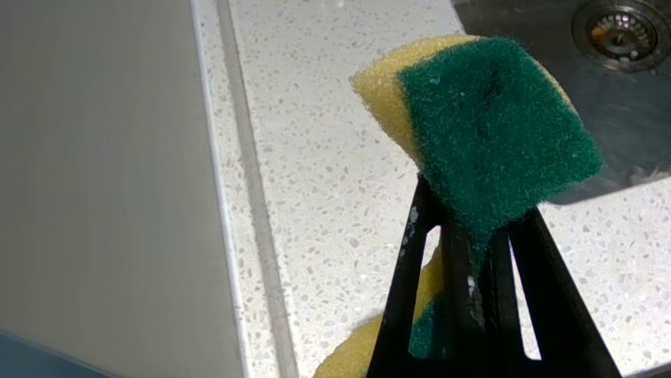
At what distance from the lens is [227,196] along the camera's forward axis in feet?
0.97

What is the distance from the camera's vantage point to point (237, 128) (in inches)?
12.39

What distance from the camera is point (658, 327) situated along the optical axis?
27.4 cm

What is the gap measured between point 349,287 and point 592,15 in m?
0.52

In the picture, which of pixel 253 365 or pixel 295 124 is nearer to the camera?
pixel 253 365

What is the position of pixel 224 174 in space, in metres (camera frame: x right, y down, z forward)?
(-0.054, -0.007, 0.301)

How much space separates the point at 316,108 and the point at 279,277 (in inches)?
4.31

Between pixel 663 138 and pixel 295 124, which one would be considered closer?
pixel 295 124

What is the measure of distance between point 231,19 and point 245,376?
24.5 cm

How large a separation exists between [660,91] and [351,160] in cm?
43.5

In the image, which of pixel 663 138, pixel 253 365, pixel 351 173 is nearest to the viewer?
pixel 253 365

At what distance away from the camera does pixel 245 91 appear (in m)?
0.37

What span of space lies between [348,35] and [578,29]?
384 mm

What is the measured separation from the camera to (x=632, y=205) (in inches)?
12.03

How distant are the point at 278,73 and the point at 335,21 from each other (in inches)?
2.18

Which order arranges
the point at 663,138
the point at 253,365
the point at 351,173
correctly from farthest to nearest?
the point at 663,138, the point at 351,173, the point at 253,365

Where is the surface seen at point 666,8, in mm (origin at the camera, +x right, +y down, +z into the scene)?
(393, -216, 641)

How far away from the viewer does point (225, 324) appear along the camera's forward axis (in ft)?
0.85

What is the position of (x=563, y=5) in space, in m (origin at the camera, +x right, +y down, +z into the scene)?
(0.273, -0.220, 0.665)

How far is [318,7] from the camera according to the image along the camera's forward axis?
40.4cm

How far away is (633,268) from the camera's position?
0.29 m

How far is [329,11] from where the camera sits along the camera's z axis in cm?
40.1
